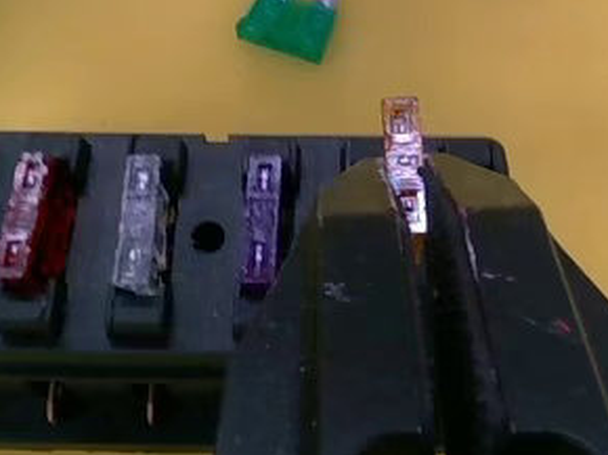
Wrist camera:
For the red fuse located at (42, 200) to reach the green fuse located at (284, 22), which vertical direction in the image does it need to move? -> up
Must the red fuse located at (42, 200) go left or right to be in the horizontal centre of the picture? -> right
Where is the purple fuse located at (265, 166) relative to the red fuse located at (42, 200) in the image, left or right? -> right
To get to the green fuse located at (284, 22), must the red fuse located at (42, 200) move right or left in the picture? -> right
Considering only the image's vertical axis, to reach the purple fuse located at (265, 166), which way does the green fuse located at (284, 22) need to move? -> down
